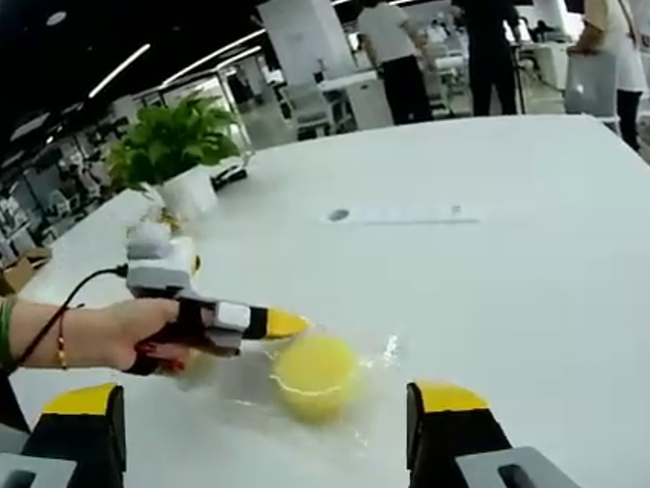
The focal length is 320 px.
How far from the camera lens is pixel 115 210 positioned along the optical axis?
1.34 m

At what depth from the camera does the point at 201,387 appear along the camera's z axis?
327mm

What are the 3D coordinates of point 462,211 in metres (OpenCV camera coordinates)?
(0.225, -0.051, 0.488)

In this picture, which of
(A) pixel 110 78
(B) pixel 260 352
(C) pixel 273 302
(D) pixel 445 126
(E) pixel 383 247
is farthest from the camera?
(A) pixel 110 78

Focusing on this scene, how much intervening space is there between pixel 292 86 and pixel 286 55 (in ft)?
7.38

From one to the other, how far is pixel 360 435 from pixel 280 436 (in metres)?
0.07

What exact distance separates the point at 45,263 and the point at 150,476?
4.309 feet

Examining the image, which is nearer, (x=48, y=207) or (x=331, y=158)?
(x=331, y=158)

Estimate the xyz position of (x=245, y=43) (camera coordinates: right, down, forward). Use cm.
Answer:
(-127.2, -362.4, 487.4)

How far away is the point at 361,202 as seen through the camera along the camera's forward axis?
24.22 inches

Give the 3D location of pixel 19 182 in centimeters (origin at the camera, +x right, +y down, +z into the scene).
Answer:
(-543.2, -117.0, 378.7)

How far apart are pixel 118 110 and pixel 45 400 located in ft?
21.17

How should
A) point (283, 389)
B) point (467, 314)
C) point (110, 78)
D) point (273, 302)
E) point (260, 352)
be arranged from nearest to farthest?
1. point (283, 389)
2. point (467, 314)
3. point (260, 352)
4. point (273, 302)
5. point (110, 78)

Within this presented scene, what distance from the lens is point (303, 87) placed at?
3309mm

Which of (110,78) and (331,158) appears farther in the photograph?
(110,78)

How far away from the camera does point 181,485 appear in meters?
0.22

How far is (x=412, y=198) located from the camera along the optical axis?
57.4 centimetres

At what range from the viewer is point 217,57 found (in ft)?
16.11

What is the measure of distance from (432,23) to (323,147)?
18.201 ft

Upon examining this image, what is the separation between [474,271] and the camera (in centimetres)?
37.0

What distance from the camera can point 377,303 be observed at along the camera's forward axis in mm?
378

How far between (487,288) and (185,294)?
1.069 ft

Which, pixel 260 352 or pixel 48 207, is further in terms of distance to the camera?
pixel 48 207
